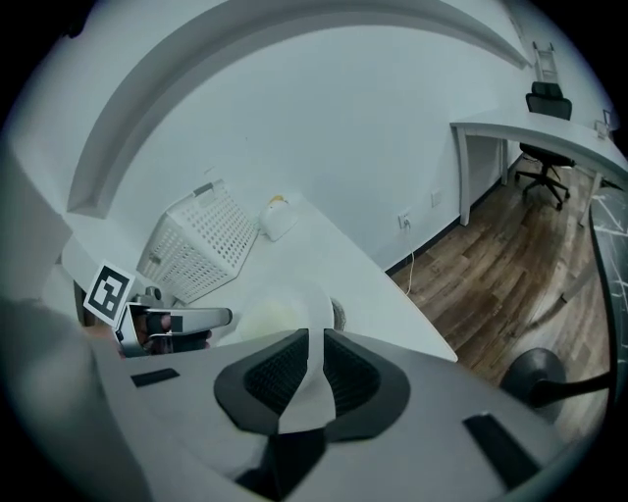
distance camera pixel (347, 127)
Tell me briefly.
From the viewpoint of this photo, pixel (347, 127) is 44.5 centimeters away.

distance camera pixel (192, 266)
Tell me briefly.
From the viewpoint of this photo, pixel (192, 266) is 29.3 centimeters away.

distance camera pixel (243, 301)
Tell me briefly.
From the viewpoint of this photo, pixel (243, 301) is 25.6 centimeters away.

distance camera pixel (307, 181)
Tell me briefly.
From the viewpoint of this photo, pixel (307, 181) is 52.3 centimeters away.

